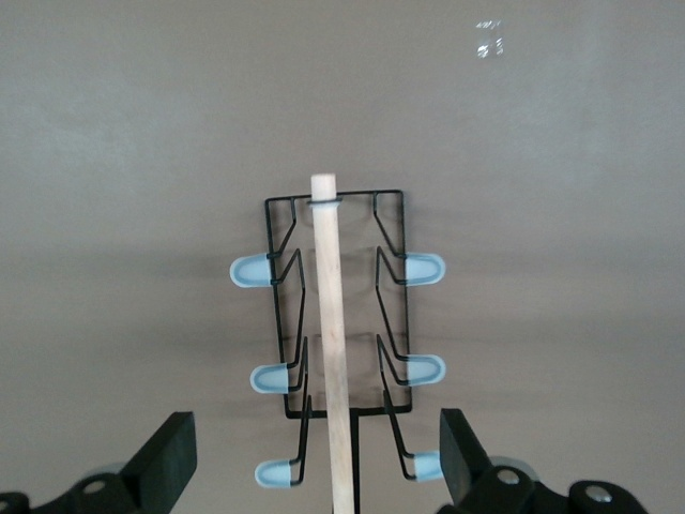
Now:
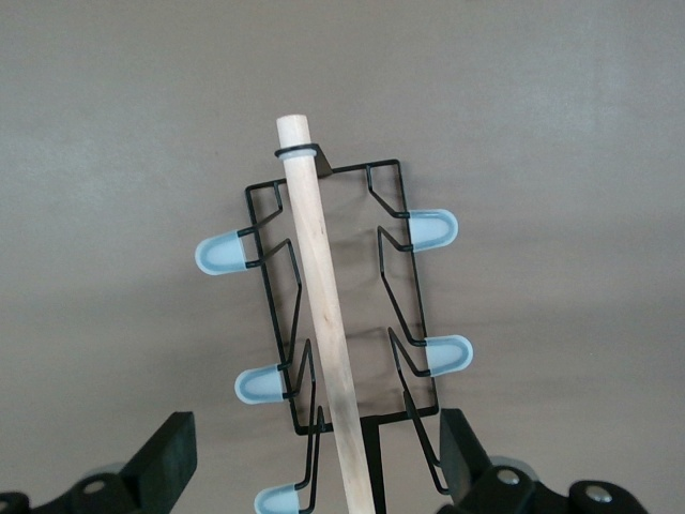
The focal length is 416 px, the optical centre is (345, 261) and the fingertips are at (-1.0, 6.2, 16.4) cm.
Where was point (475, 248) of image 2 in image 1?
[459, 274]
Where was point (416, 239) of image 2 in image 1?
[410, 276]
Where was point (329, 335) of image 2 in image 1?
[333, 348]
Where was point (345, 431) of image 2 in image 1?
[337, 422]
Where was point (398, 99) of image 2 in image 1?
[408, 136]
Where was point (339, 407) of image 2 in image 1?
[334, 404]
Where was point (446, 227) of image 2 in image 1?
[435, 269]
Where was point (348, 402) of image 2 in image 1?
[342, 401]
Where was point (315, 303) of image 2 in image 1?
[325, 322]
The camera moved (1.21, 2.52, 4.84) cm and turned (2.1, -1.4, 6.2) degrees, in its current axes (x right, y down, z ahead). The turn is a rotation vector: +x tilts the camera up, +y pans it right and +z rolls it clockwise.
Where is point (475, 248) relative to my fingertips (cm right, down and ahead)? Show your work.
In image 1: (459, 274)
Lens distortion: small
With the camera's turn undone = (459, 274) rotated by (-2.1, 1.4, -6.2) degrees = (472, 276)
Disparity in y = 276 - 248 = 28 px
Pixels from centre = 276 - 261 = 15 px
Depth = (focal length * move down - pixels from centre * move ahead) / disparity = (416 * 2.52 - 15 * 4.84) / 28 = (1048.32 - 72.6) / 28 = 975.72 / 28 = 34.8 cm
Right of the camera = (x - centre x) * depth / focal length = (475 - 345) * 34.8 / 416 = 10.9 cm
Down from the camera = (y - centre y) * depth / focal length = (248 - 261) * 34.8 / 416 = -1.1 cm
Offset = (right, down, depth) - fingertips = (10.9, -1.1, 34.8) - (-1.0, 6.2, 16.4) = (11.9, -7.3, 18.4) cm
Between the fingers? no
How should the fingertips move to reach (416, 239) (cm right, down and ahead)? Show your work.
In image 1: (410, 276)
Lens distortion: small
With the camera's turn undone = (410, 276) rotated by (-2.1, 1.4, -6.2) degrees = (423, 284)
Disparity in y = 284 - 239 = 45 px
Pixels from centre = 284 - 261 = 23 px
Depth = (focal length * move down - pixels from centre * move ahead) / disparity = (416 * 2.52 - 23 * 4.84) / 45 = (1048.32 - 111.32) / 45 = 937 / 45 = 20.8 cm
Right of the camera = (x - centre x) * depth / focal length = (416 - 345) * 20.8 / 416 = 3.5 cm
Down from the camera = (y - centre y) * depth / focal length = (239 - 261) * 20.8 / 416 = -1.1 cm
Offset = (right, down, depth) - fingertips = (3.5, -1.1, 20.8) - (-1.0, 6.2, 16.4) = (4.5, -7.3, 4.4) cm
Between the fingers? no
